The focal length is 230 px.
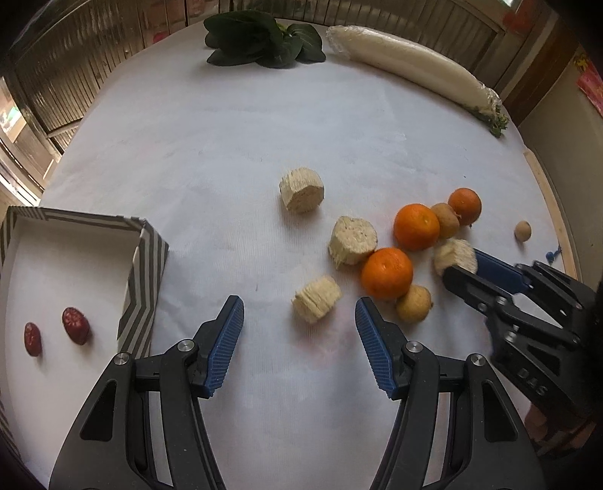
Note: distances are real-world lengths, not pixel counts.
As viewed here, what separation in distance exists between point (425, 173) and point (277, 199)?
5.52 inches

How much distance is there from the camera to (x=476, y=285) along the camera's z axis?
110 millimetres

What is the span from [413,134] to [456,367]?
22.6 centimetres

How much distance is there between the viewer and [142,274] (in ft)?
0.33

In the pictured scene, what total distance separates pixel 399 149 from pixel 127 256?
24.0 centimetres

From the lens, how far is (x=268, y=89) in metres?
0.20

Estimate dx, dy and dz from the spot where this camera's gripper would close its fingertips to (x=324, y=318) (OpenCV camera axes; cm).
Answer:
(1.5, 0.8, 0.1)

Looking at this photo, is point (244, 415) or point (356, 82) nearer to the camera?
point (244, 415)

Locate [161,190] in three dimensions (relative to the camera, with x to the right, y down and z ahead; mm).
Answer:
(-102, -41, 148)

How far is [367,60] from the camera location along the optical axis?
246mm

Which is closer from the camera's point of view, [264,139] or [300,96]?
[264,139]

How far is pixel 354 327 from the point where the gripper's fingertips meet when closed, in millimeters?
37

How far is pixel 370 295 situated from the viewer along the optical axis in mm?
130

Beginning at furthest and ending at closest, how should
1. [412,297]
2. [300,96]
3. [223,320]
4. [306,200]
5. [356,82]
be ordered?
[356,82] > [300,96] > [306,200] > [412,297] > [223,320]

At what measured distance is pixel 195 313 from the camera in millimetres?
123

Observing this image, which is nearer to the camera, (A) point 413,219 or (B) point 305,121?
(A) point 413,219

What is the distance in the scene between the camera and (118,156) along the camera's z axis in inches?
6.11

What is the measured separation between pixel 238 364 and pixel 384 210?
0.14 m

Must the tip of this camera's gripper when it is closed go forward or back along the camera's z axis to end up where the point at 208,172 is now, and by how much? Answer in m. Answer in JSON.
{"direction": "forward", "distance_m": 0.027}

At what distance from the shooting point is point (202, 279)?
0.13m

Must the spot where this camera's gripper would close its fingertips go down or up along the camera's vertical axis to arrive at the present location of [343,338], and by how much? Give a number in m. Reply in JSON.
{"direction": "down", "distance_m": 0.020}

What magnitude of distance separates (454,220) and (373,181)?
7.1 centimetres

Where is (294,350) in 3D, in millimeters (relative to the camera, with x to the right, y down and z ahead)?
(-2, 59, 123)

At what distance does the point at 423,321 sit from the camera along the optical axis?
13.8 cm

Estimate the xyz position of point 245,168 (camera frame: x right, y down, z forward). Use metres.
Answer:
(-0.039, -0.057, 0.162)

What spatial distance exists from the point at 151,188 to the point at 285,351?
14.9cm

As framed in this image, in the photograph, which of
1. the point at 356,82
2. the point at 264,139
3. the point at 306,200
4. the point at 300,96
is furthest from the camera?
the point at 356,82
